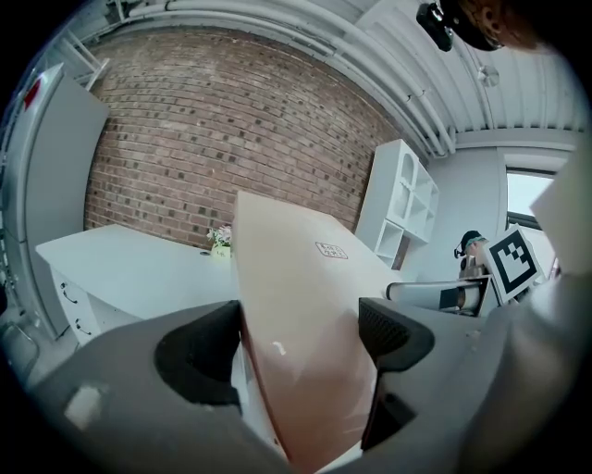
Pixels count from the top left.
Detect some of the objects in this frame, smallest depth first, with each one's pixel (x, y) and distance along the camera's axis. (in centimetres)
white flower pot: [217, 251], 70.2 cm
white shelf cabinet: [400, 200], 90.9 cm

